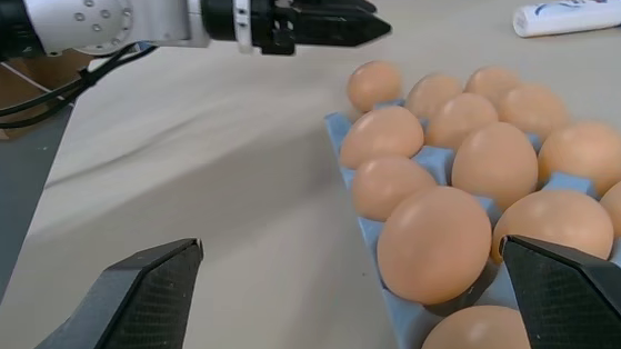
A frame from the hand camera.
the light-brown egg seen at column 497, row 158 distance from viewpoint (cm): 21
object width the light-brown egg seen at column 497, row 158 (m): 0.04
